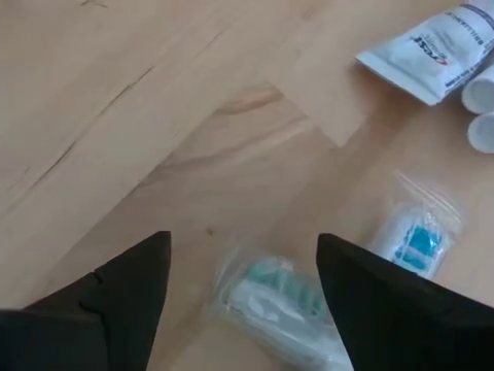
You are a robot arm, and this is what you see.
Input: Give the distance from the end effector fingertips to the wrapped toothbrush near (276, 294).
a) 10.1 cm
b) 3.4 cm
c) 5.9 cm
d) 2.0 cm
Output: d)
